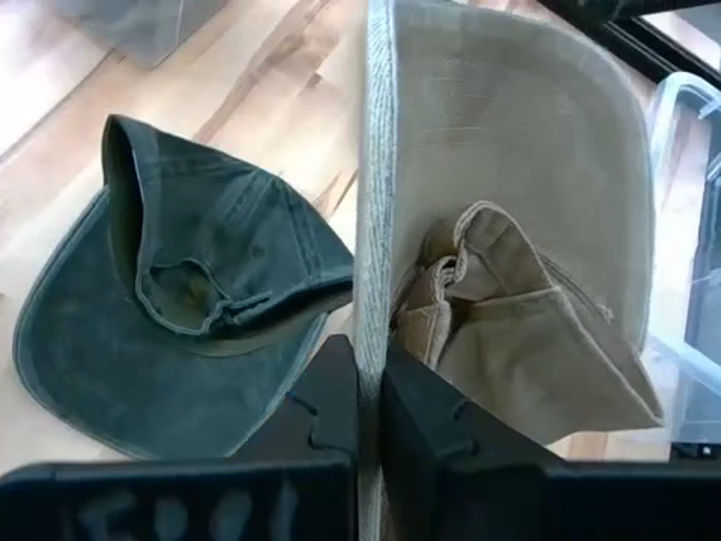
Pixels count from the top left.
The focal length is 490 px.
The depth of the crown seen at <515, 322> is 16 centimeters.
From where the picture was taken, point <256, 389> is about 31 centimeters away.
The camera sees point <476, 179> at a depth of 17 centimeters.
Taking depth into account, the crown seen at <515, 322> and point <262, 111> are 36 centimeters apart.
From where the picture was taken, point <262, 111> is about 45 centimeters away.
Along the camera's viewing axis, point <212, 29> is 46 centimeters out.
